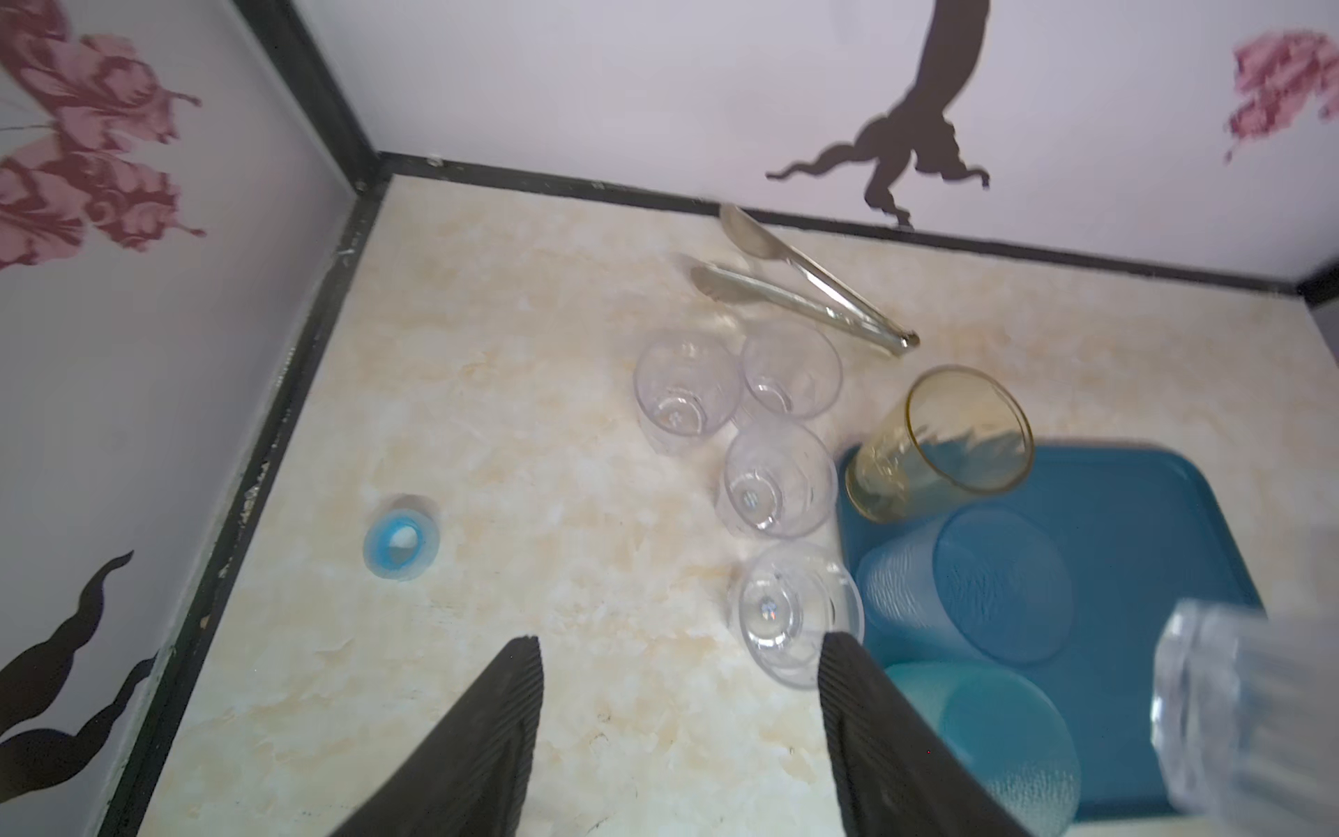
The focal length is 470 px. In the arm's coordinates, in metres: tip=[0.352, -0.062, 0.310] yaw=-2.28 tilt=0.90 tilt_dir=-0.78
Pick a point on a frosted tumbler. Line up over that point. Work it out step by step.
Frosted tumbler: at (997, 722)
Spot straight below the gripper: (642, 640)
Offset right in the image ≈ 0.200 m
Offset up in the image ≈ -0.040 m
Image right, in the arm's axes = (cos(yaw), sin(yaw)) = (cos(-2.28), sin(-2.28)) = (-0.651, -0.759)
Image up, in the arm's axes = (-sin(yaw), cos(yaw)) = (0.759, -0.651)
Move = offset right · image right + offset up · image up = 0.200 · (-0.651, -0.759) + (-0.040) · (0.759, -0.651) = (-0.161, -0.126) m
Goal = tip + move = (0.352, -0.062) + (-0.161, -0.126) = (0.191, -0.188) m
Length of the move = √((-0.161)² + (-0.126)²) = 0.204 m
Lined up before moving (within 0.02 m)? 0.204 ≥ 0.02, so no
